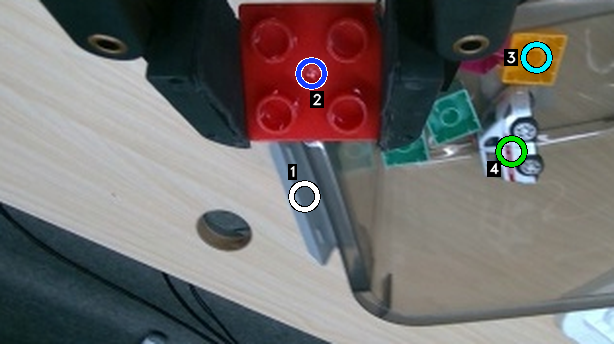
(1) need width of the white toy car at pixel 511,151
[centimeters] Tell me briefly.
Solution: About 3.6 centimeters across.
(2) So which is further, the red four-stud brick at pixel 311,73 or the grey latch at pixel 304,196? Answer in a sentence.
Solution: The farther one is the grey latch.
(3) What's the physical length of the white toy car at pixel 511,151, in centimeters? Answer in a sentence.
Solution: I'd put the white toy car at pixel 511,151 at 5.7 centimeters.
